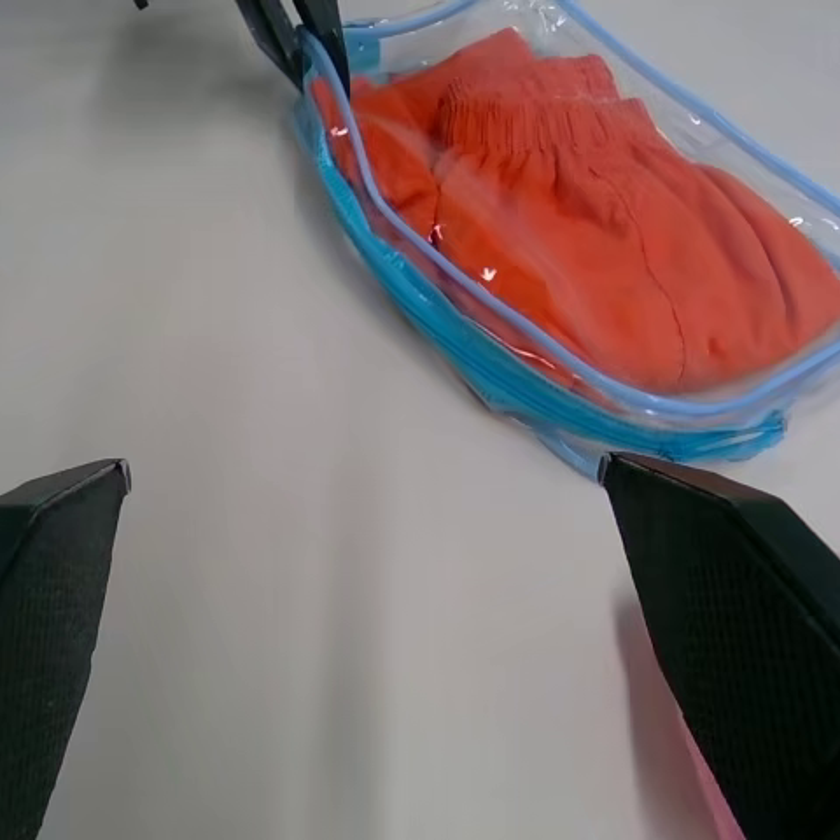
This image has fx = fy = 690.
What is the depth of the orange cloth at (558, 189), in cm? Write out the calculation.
Physical size ≈ 19.5 cm
Endpoints: (422, 71), (766, 369)
Size in the image = sqrt((766 - 422)^2 + (369 - 71)^2) = 455 px
Distance = focal length * physical size / size in the image = 690 * 19.5 / 455 = 29.6 cm
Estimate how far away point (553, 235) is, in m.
0.268
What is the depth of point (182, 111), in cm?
31.6
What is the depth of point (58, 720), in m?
0.075
